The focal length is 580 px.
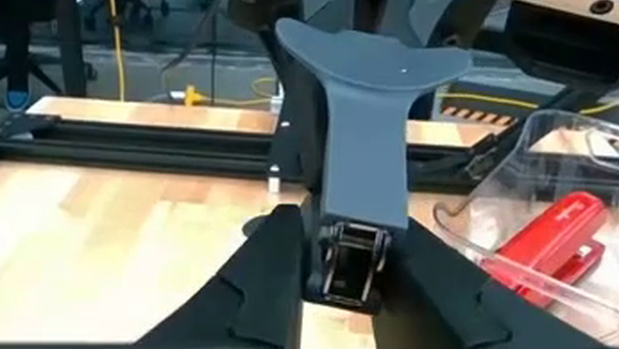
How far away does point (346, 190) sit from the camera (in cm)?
10.0

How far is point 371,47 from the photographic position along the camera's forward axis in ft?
0.412

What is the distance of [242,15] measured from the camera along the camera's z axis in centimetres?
16.6

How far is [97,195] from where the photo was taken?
57.8cm

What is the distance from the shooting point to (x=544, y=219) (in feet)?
1.575

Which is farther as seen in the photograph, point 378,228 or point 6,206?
point 6,206

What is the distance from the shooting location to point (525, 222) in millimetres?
571

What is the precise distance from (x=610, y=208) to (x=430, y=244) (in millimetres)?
559

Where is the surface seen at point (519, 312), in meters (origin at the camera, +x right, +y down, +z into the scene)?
(0.024, 0.015, 0.068)

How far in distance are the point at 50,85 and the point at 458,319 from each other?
9.706 feet

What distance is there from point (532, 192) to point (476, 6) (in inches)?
18.75

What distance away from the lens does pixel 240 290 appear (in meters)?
0.071

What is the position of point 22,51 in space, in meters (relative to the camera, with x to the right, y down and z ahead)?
(-1.320, -0.565, 2.548)

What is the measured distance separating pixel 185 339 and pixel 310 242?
38 mm

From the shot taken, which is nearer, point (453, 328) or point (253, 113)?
point (453, 328)

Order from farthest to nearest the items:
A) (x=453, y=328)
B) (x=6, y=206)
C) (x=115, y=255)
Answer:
(x=6, y=206) → (x=115, y=255) → (x=453, y=328)

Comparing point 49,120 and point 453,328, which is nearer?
point 453,328

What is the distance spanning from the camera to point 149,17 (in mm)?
3258

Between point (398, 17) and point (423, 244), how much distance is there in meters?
0.071

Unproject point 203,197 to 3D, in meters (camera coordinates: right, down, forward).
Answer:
(-0.109, 0.023, 0.588)

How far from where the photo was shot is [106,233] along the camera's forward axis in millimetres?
523

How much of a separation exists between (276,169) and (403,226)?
1.692 ft

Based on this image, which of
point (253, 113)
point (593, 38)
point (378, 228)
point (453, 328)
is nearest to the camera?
point (453, 328)
